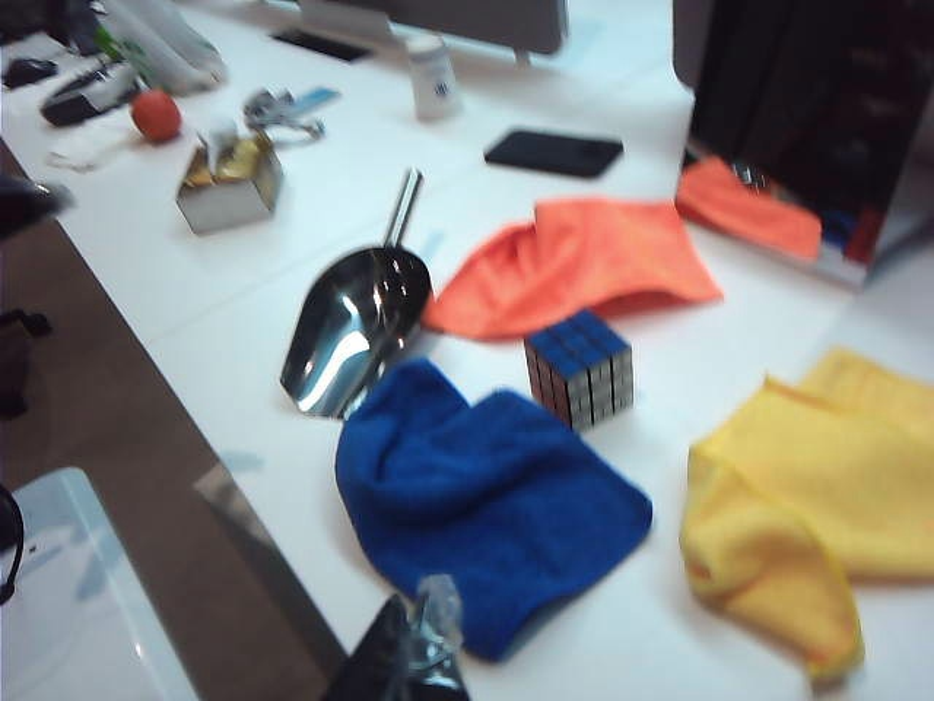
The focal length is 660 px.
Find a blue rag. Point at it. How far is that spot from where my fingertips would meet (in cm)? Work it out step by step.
Where the fingertips would meet: pixel (413, 606), depth: about 9.6 cm
Blue rag: pixel (480, 506), depth: about 43.8 cm
Forward = object depth - fingertip depth = 43.8 - 9.6 = 34.2 cm
Right of the fingertips: about 1.3 cm
Down from the fingertips: about 6.7 cm
Total distance = sqrt(forward^2 + right^2 + down^2) = sqrt(34.2^2 + 1.3^2 + 6.7^2) = 34.9 cm
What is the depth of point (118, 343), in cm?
215.9
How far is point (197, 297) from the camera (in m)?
0.725
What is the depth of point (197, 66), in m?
1.273
